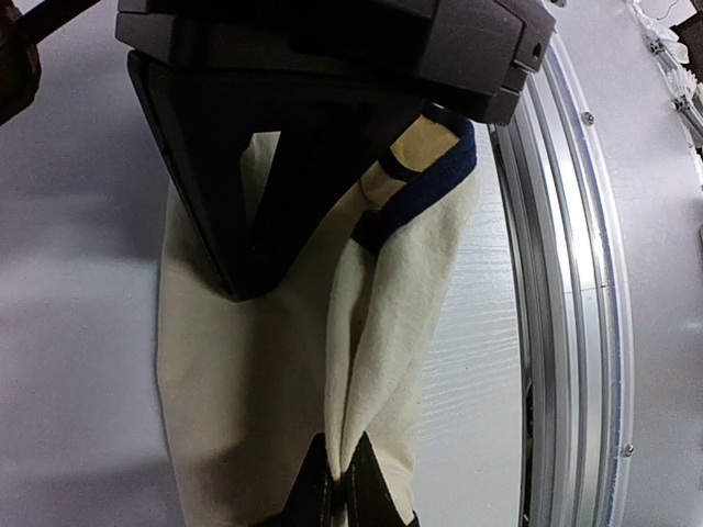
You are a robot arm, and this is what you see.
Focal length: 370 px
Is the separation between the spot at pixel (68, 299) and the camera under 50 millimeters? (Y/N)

N

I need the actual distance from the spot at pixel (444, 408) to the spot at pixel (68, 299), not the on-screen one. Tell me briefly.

It comes to 155 millimeters.

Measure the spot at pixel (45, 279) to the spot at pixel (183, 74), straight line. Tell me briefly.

Estimated: 95 millimeters.

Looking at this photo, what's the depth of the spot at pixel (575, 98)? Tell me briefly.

Maybe 223 millimeters.

